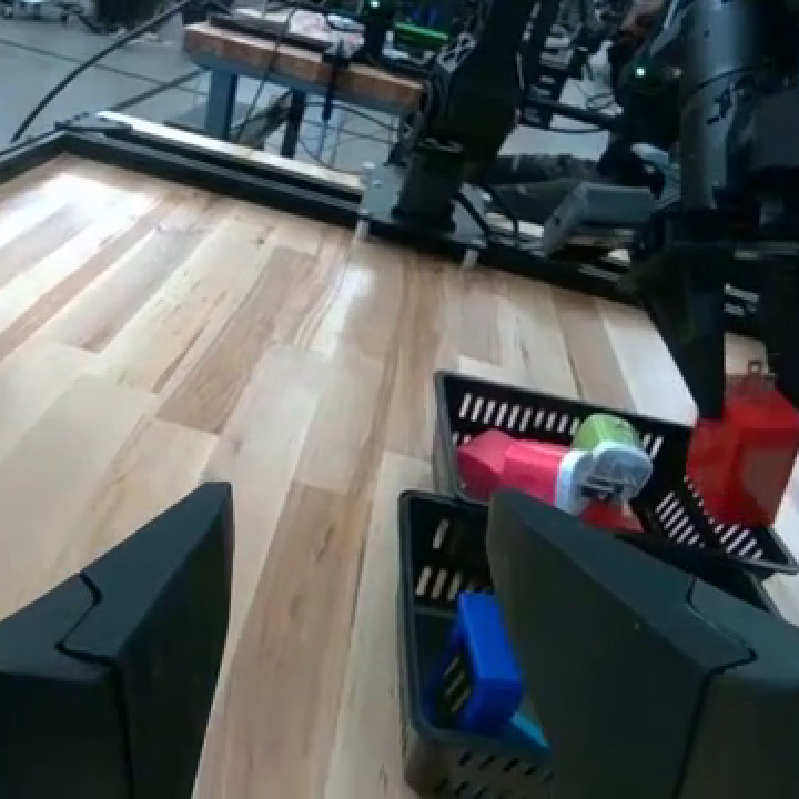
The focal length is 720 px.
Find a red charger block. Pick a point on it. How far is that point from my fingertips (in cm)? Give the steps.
Where the fingertips would meet: at (366, 531), depth ≈ 11.0 cm
Red charger block: at (746, 442), depth ≈ 32.2 cm
Ahead = object depth - fingertip depth = 32.2 - 11.0 = 21.2 cm
Right of the fingertips ≈ 19.2 cm
Down from the fingertips ≈ -0.2 cm
Straight-line distance = sqrt(ahead^2 + right^2 + down^2) = sqrt(21.2^2 + 19.2^2 + (-0.2)^2) = 28.6 cm
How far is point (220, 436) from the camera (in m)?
0.407
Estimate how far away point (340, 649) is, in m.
0.304
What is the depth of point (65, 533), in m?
0.326
